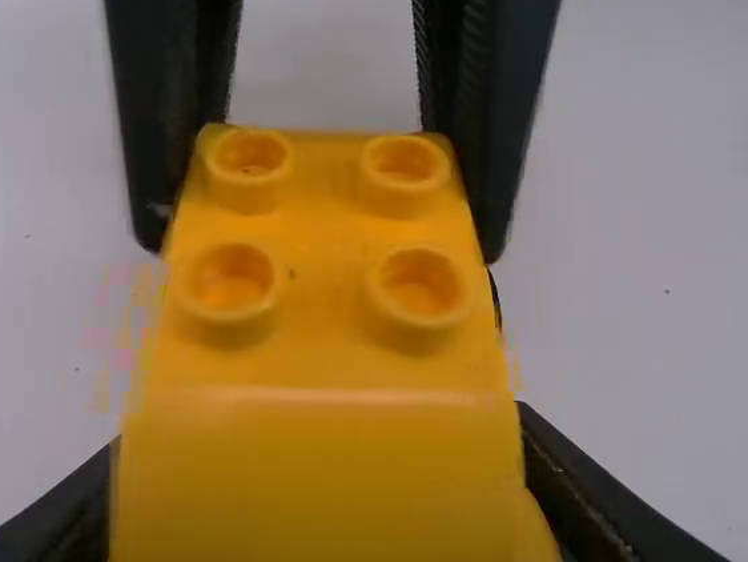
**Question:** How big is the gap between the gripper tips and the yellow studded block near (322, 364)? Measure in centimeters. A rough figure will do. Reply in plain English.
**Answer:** Distance from the fingertips to the yellow studded block near (322, 364): 6cm.

